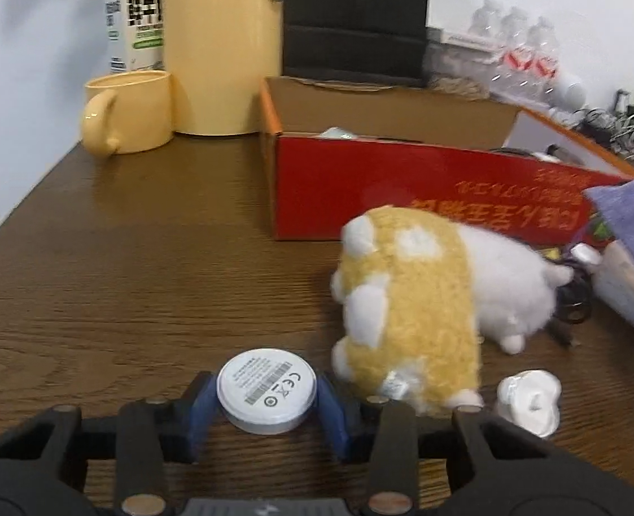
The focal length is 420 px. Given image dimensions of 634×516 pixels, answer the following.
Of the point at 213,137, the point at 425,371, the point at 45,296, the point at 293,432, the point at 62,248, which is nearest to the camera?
the point at 425,371

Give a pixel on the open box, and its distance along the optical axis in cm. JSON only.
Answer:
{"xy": [384, 183], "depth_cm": 25.6}

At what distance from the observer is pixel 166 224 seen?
28.2 centimetres

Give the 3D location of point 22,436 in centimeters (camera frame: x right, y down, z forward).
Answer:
(-6.4, 3.9, 7.0)

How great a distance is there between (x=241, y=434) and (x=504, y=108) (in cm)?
48.8

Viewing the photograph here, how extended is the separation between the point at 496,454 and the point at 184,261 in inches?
8.18

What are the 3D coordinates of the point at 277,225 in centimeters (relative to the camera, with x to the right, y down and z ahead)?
(-2.5, -2.1, 26.5)

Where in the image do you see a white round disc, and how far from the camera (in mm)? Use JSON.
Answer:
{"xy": [267, 391], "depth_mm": 134}

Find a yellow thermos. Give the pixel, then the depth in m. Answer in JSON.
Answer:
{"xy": [223, 31], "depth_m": 0.391}

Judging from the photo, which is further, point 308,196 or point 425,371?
point 308,196

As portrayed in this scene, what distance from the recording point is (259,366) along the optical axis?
14.2cm

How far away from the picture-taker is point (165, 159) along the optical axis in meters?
0.391

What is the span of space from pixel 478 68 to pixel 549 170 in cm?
39.1

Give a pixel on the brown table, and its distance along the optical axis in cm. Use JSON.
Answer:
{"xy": [136, 263], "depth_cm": 24.1}

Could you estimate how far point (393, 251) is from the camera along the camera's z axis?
17.1 cm

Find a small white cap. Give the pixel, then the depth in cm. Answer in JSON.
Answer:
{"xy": [529, 401], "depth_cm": 15.2}

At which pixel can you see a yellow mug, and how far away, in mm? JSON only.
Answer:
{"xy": [127, 113], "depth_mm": 378}

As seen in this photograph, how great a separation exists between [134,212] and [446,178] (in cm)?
22.3

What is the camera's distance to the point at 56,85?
599 millimetres

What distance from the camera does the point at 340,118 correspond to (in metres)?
0.455

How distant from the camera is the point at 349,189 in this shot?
256mm

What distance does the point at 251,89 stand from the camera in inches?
17.10

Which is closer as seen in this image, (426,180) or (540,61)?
(426,180)
